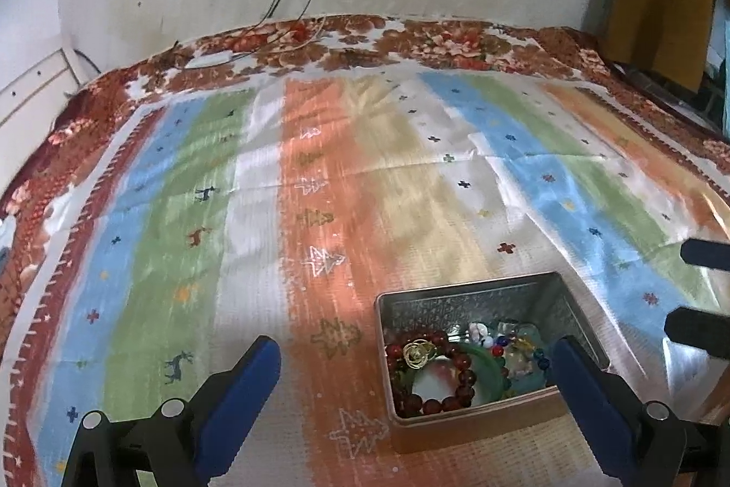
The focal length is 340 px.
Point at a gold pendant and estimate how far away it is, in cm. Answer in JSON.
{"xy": [417, 352], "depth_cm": 24.7}
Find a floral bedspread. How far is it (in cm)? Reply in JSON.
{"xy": [436, 44], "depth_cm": 88.3}
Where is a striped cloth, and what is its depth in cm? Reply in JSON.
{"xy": [179, 225], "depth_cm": 32.8}
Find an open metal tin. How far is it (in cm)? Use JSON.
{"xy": [574, 307], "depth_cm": 22.0}
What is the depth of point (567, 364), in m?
0.096
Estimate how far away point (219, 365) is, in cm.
22.2
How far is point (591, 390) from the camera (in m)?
0.079
